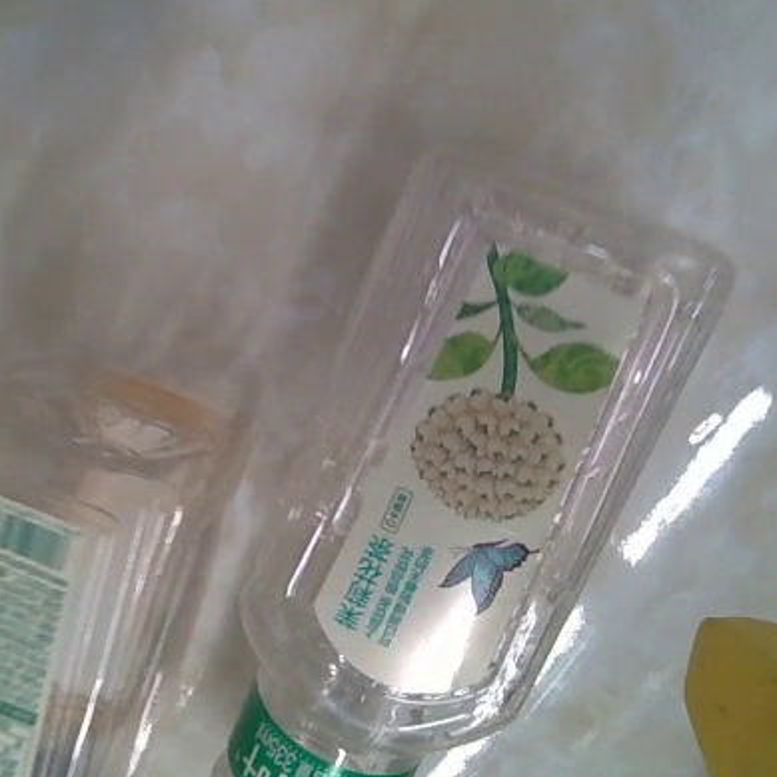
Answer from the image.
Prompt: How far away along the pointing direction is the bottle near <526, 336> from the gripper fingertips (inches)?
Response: About 1.9 inches.

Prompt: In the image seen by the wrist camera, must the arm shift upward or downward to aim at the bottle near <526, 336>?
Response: Up.

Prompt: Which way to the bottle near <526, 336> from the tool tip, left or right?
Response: Right.

